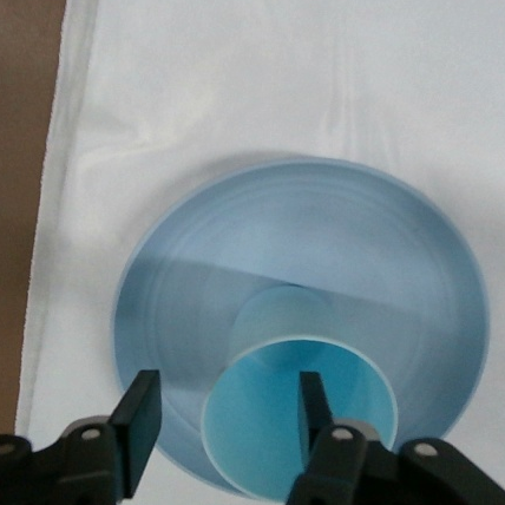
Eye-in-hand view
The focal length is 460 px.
teleop check: sideways distance from claw to the blue plate at (348, 248), in mm?
60mm to the right.

Estimate how much forward motion is left before the fingertips draw level with the cup at (264, 434). [mm]
Roughly 45mm.

In the gripper's own coordinates, how far up or down is the cup at (264, 434) from its approach axis, in mm?
32mm down.

For the hand to aim right at the blue plate at (348, 248), up or down according to its camera?
Up.

